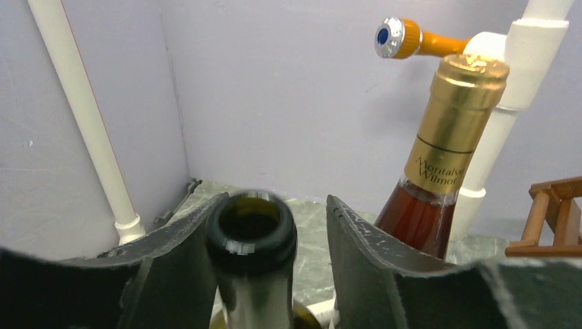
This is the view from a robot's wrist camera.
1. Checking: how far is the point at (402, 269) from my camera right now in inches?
Somewhere near 2.4 inches.
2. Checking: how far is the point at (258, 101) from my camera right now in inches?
Somewhere near 18.5 inches.
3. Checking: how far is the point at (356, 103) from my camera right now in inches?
Somewhere near 16.8 inches.
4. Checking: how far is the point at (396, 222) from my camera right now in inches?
Somewhere near 7.0 inches.
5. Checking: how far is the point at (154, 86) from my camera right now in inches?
Somewhere near 17.5 inches.
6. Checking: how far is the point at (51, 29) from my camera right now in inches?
Somewhere near 10.6 inches.
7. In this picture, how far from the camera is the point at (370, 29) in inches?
About 14.7 inches from the camera.
